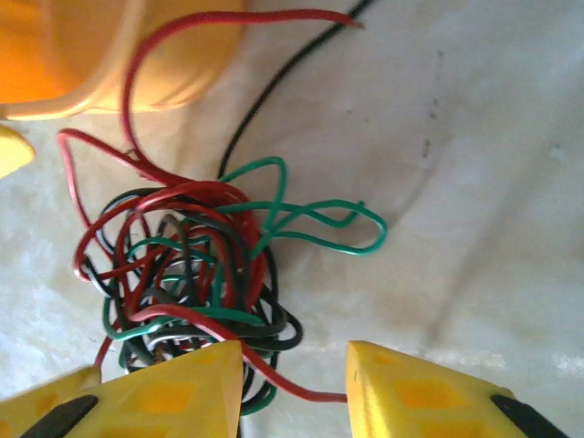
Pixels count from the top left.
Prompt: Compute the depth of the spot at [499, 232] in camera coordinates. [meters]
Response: 0.126 meters.

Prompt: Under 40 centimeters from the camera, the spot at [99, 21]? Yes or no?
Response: Yes.

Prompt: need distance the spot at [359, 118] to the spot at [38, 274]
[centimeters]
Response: About 24.3 centimeters apart.

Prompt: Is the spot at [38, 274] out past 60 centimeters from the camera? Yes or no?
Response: No.

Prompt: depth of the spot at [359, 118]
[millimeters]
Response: I'd estimate 142 millimeters.

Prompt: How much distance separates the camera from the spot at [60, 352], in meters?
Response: Approximately 0.249 meters.

